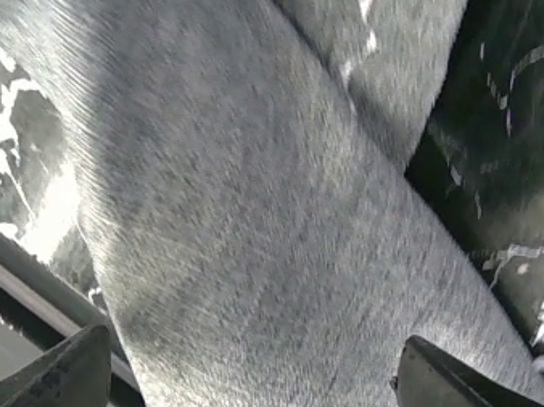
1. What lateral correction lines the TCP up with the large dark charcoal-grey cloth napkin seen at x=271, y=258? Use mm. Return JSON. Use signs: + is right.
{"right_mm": 6}
